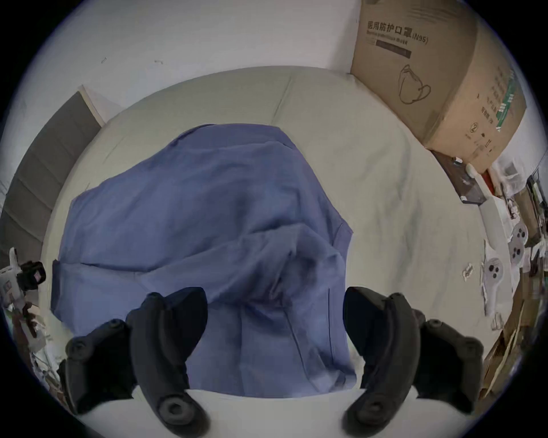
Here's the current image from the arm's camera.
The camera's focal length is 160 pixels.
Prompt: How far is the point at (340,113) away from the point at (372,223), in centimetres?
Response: About 26.0 cm, straight-line.

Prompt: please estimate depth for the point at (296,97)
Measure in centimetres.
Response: It's about 31.5 cm away.

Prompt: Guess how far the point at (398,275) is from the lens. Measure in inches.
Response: Roughly 5.7 in from the viewpoint.

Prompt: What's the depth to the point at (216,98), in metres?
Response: The point at (216,98) sits about 0.335 m away.

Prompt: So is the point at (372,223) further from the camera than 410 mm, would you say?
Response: no

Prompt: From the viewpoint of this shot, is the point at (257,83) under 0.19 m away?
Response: no

